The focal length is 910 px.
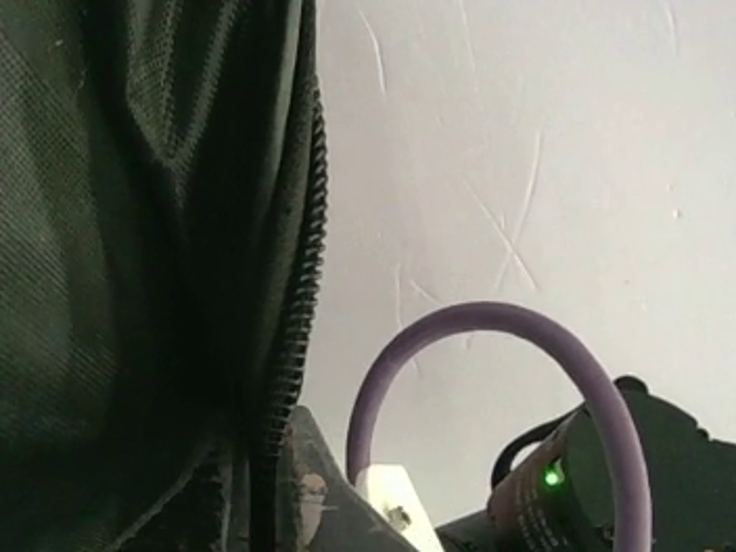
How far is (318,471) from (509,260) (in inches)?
26.27

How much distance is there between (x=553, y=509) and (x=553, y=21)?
500mm

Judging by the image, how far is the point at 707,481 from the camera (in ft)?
0.879

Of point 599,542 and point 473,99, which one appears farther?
point 473,99

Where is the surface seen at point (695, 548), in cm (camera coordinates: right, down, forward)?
(9.0, 7.6, 25.7)

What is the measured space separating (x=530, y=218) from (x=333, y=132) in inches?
6.81

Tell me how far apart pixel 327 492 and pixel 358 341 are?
0.713 m

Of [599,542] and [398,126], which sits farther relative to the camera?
[398,126]

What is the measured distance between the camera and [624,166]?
28.38 inches

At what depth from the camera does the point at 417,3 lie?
694 millimetres

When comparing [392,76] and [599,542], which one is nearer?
[599,542]

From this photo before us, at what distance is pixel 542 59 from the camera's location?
2.291 feet

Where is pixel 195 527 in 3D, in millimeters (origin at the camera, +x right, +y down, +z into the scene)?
(-18, 25, 89)

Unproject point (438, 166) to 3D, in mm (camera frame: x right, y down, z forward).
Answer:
(54, -88, 741)

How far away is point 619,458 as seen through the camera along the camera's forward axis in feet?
0.787

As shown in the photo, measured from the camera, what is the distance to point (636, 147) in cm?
71.4

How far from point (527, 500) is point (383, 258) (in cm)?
51.3

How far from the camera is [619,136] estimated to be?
71.3 centimetres

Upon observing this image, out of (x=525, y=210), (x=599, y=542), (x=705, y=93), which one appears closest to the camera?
(x=599, y=542)

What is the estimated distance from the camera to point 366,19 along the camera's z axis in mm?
703

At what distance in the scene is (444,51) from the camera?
70.5cm

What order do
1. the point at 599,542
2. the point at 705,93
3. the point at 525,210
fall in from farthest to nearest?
the point at 525,210, the point at 705,93, the point at 599,542

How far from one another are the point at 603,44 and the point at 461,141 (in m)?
0.124
